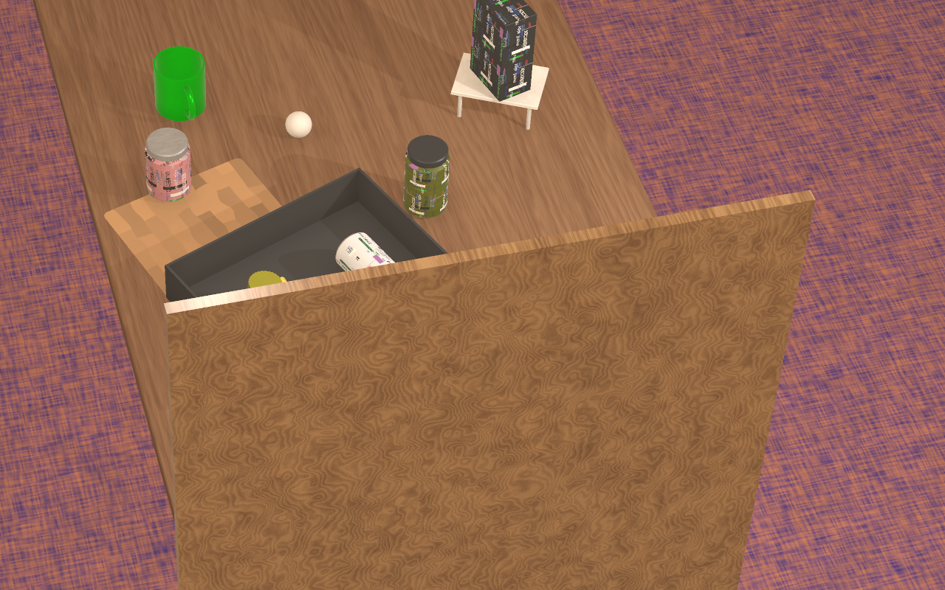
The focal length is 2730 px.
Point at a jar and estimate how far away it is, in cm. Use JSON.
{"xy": [167, 164], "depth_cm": 442.4}
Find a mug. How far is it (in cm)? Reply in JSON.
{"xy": [179, 83], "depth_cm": 456.0}
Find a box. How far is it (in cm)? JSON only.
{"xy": [503, 46], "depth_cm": 451.0}
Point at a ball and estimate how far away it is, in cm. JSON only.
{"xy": [298, 124], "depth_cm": 457.8}
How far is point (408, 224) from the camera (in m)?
4.398
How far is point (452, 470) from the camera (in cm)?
404.3
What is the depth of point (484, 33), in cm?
455.5
